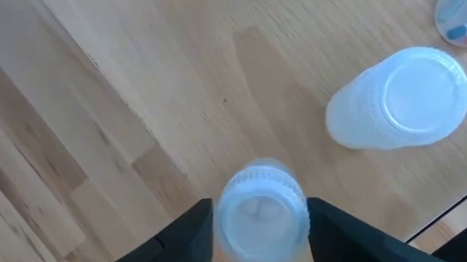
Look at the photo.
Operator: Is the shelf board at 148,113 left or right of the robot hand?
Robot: Left!
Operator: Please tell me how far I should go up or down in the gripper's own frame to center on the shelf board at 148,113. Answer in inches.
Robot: 0.9 in up.
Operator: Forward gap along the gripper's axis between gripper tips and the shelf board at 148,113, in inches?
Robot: 2.4 in forward.
